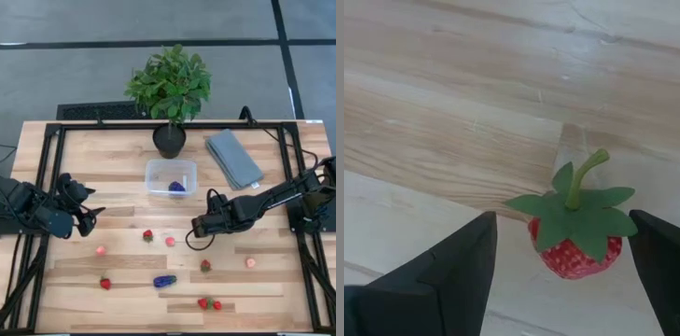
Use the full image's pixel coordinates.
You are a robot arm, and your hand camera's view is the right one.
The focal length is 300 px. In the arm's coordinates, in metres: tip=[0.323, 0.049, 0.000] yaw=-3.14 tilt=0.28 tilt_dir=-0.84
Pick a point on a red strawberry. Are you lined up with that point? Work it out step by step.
Red strawberry: pixel (574, 241)
Going straight down, the gripper lands at: (563, 221)
Error right in the image ≈ 0.005 m
Error up in the image ≈ 0.001 m
Image right, in the arm's axes = (cos(yaw), sin(yaw)) = (cos(-3.14), sin(-3.14)) = (-1.000, -0.002)
Image up, in the arm's axes = (-sin(yaw), cos(yaw)) = (0.002, -1.000)
Move = error right × image right + error up × image up = 0.005 × (-1.000, -0.002) + 0.001 × (0.002, -1.000) = (-0.005, -0.001) m
Goal = tip + move = (0.323, 0.049) + (-0.005, -0.001) = (0.318, 0.048) m
Length of the move = √((-0.005)² + (-0.001)²) = 0.005 m
Lined up (within 0.02 m)? 0.005 < 0.02, so yes
